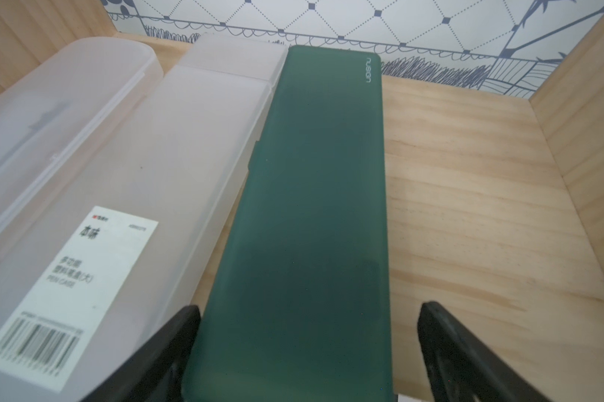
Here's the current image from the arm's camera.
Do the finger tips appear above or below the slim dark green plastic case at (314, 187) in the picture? Below
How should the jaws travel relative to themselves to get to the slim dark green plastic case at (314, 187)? Right by 0.2 cm, then up by 3.0 cm, then forward by 4.0 cm
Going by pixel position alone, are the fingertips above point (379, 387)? Yes
